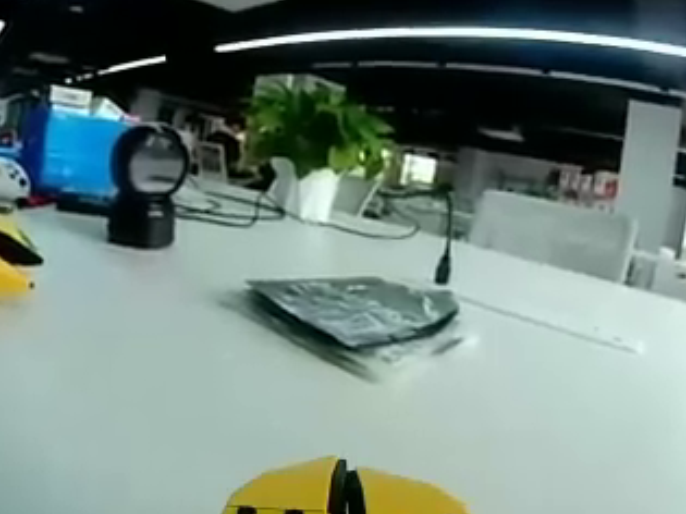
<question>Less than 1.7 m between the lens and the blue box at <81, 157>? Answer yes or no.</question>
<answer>Yes.</answer>
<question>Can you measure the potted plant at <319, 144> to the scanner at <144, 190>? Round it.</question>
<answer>Roughly 0.55 m.</answer>
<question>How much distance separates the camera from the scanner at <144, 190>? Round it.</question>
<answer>Roughly 0.46 m.</answer>
